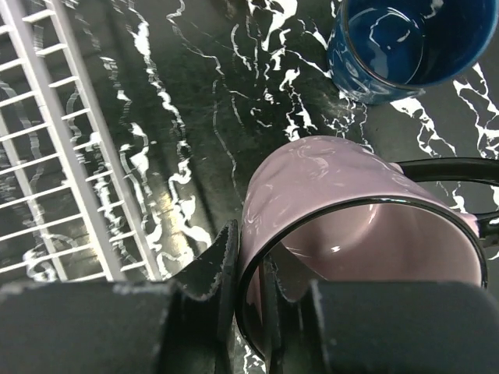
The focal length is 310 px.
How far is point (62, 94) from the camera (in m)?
0.28
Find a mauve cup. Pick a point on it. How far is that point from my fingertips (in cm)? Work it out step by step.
Where the fingertips would meet: at (249, 230), depth ≈ 14.9 cm
Mauve cup: at (326, 202), depth ≈ 9.6 cm
Ahead = object depth - fingertip depth = 9.6 - 14.9 = -5.3 cm
Right of the fingertips ≈ 2.5 cm
Down from the fingertips ≈ -1.6 cm
Straight-line distance = √(ahead² + right² + down²) = √((-5.3)² + 2.5² + (-1.6)²) = 6.1 cm
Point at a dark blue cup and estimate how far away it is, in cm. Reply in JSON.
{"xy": [394, 48], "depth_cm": 25.1}
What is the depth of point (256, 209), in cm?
12.1
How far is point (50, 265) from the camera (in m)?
0.31
